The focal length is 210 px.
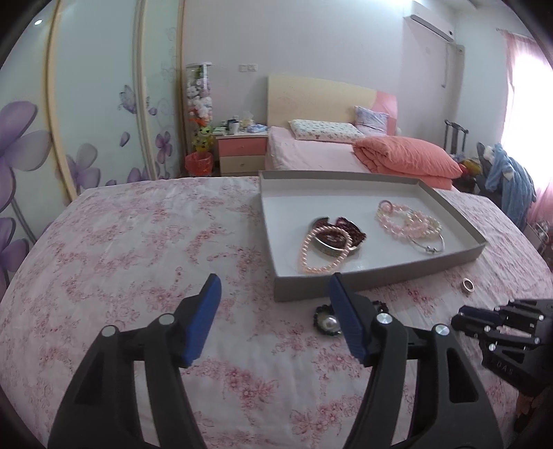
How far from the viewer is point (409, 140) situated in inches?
45.43

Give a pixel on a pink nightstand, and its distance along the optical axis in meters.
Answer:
(240, 152), 1.830 meters

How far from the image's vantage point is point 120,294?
16.4 cm

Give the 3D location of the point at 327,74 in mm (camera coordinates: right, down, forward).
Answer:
(533, -1550, 1723)

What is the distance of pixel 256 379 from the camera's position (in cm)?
12.1

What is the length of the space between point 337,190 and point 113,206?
1.277ft

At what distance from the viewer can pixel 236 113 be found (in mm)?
1913

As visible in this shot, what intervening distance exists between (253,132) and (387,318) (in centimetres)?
194.7

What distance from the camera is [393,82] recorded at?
1.755 m

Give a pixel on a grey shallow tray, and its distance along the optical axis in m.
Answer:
(380, 276), 0.174 m

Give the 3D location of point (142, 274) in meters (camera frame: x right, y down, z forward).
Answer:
(-0.141, 0.052, 0.188)

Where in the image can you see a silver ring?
(468, 285)

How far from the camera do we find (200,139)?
1.824 metres

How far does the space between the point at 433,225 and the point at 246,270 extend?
29.2 cm

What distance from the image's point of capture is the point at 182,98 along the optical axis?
1676 mm

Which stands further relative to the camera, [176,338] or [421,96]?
[421,96]

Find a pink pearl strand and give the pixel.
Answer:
(321, 252)

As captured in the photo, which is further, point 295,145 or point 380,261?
point 295,145

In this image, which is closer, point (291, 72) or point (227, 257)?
point (227, 257)

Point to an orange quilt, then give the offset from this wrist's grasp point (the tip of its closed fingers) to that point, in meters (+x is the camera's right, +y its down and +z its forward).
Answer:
(408,159), offset (0.777, -0.422, 0.896)

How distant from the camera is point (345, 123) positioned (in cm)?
190.1

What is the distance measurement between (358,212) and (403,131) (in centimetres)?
261.8
